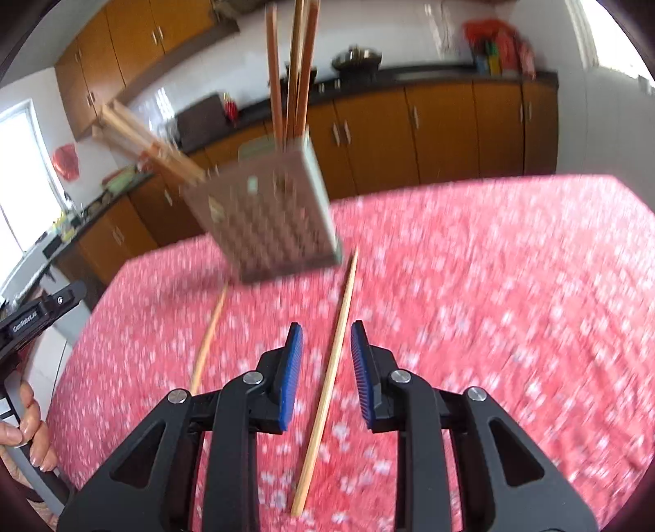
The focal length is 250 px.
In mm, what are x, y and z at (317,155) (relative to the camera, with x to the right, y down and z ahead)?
(-55, -600, 1280)

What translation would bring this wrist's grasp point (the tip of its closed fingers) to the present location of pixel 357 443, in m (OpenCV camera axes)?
(0.020, 0.086, 0.014)

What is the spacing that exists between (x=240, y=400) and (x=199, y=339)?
0.749ft

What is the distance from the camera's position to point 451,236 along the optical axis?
10.75 inches

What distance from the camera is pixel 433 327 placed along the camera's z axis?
0.20m

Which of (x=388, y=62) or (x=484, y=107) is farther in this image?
(x=388, y=62)

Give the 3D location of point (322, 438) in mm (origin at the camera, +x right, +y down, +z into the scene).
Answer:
(-3, 124, 152)

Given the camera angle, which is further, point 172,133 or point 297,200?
point 172,133

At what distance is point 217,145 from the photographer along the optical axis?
3.951 ft

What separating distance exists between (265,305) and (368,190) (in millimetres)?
1285

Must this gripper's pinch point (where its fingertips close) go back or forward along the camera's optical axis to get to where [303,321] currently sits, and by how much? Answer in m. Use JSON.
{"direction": "forward", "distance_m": 0.111}

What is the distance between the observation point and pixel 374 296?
24.1 centimetres

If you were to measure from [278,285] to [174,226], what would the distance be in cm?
165.4

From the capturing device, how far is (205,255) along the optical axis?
1.303 feet

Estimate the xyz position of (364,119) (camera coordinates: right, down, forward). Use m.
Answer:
(0.191, -0.757, 1.143)

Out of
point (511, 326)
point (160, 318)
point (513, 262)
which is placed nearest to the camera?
point (511, 326)

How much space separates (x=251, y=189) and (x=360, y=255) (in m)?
0.14

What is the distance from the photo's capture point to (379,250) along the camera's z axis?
0.949 feet

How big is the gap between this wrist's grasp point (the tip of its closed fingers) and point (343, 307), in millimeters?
108

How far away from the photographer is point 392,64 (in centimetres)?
131.9

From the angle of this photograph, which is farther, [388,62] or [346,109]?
[388,62]

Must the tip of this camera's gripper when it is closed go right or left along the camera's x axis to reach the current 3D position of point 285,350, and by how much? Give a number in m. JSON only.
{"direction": "left", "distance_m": 0.018}

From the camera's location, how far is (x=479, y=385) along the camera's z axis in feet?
0.48

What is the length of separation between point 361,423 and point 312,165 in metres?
0.22

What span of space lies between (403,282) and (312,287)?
0.10 m

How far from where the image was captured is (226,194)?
21.6 centimetres

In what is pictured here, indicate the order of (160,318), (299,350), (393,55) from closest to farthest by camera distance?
(299,350) < (160,318) < (393,55)
